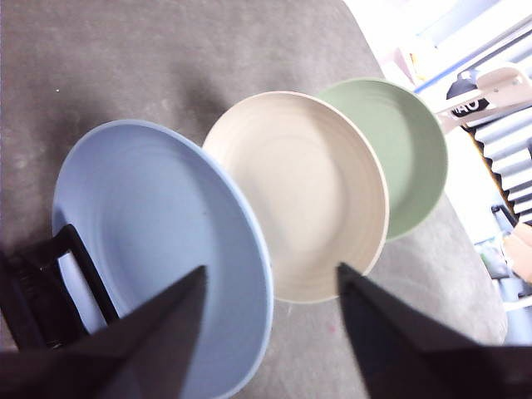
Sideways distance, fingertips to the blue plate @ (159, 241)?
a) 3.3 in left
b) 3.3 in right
a
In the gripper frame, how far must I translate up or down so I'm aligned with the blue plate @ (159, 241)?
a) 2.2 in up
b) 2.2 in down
b
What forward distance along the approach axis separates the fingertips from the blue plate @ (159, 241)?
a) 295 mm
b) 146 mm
b
